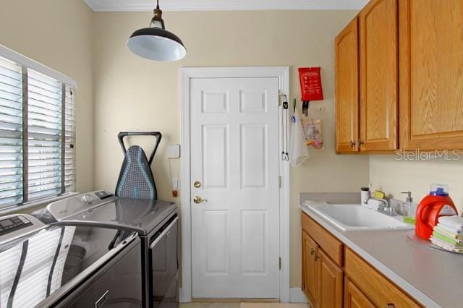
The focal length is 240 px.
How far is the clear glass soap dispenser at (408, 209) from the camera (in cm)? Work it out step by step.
Endpoints: (408, 191), (411, 224)
Actual size ≈ 23.0 cm
Apparent size = √((411 − 408)² + (224 − 191)²) = 33 px
Distance from the camera = focal length × actual size ÷ apparent size = 240 × 23.0 ÷ 33 = 167.3 cm
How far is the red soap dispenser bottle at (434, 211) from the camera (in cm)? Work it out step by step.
Endpoints: (414, 233), (452, 199)
Actual size ≈ 25.8 cm
Apparent size = √((452 − 414)² + (233 − 199)²) = 51 px
Distance from the camera = focal length × actual size ÷ apparent size = 240 × 25.8 ÷ 51 = 121.4 cm
